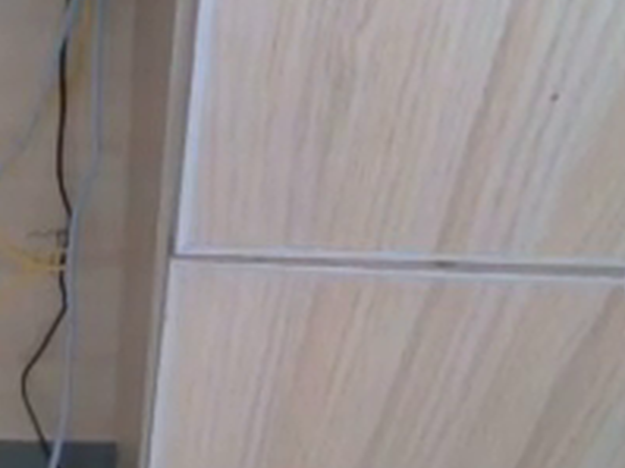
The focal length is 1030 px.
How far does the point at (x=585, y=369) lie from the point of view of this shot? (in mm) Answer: 428 mm.
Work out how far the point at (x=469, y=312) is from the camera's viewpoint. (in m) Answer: 0.396 m.
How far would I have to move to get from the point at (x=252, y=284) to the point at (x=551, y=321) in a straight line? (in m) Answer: 0.114 m.
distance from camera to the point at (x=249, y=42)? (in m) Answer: 0.301 m.
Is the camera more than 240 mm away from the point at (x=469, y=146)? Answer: Yes.
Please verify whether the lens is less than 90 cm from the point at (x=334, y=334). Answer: Yes.
